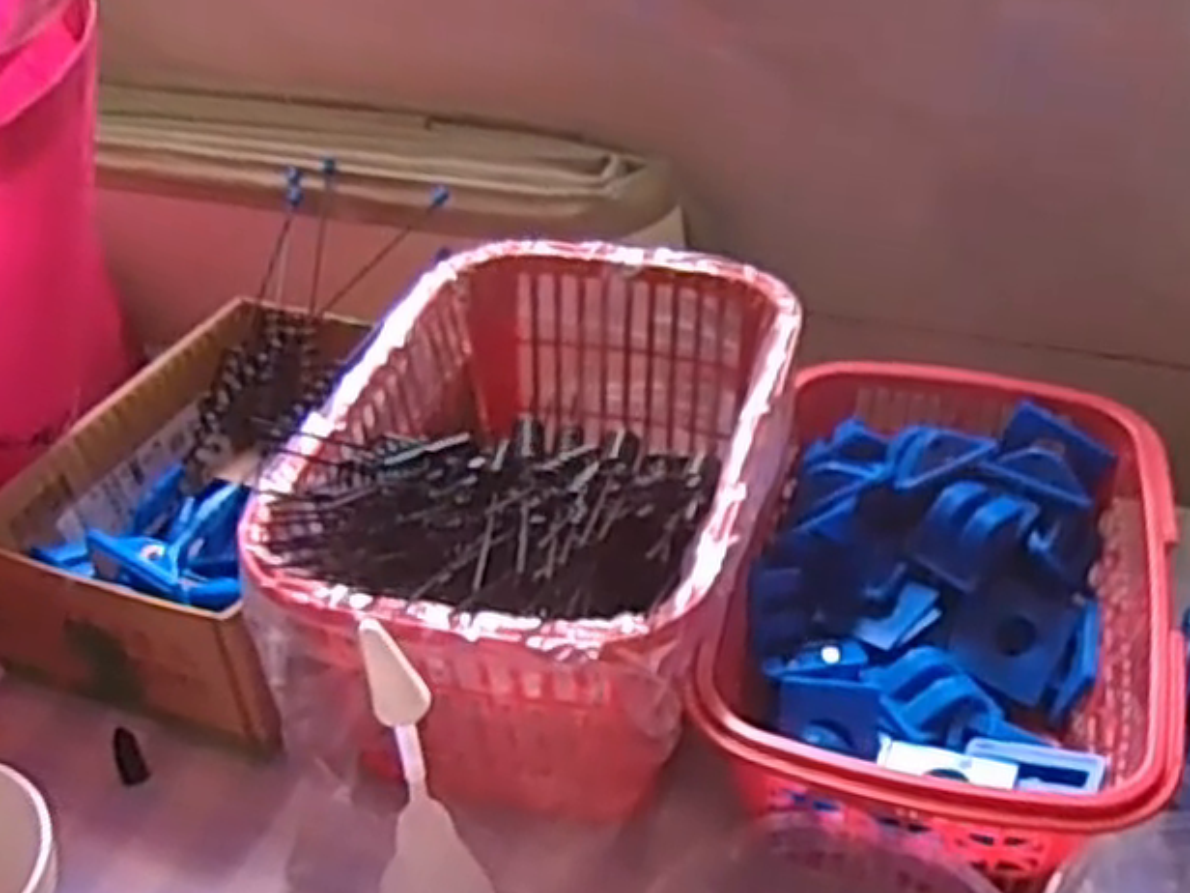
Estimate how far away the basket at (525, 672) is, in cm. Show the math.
Opposite edges: (528, 239), (528, 816)
Actual span ≈ 21.6 cm
Apparent span = 816 - 239 = 577 px
Focal length ≈ 1330 px
Depth = focal length × actual span / apparent span = 1330 × 21.6 / 577 = 49.8 cm
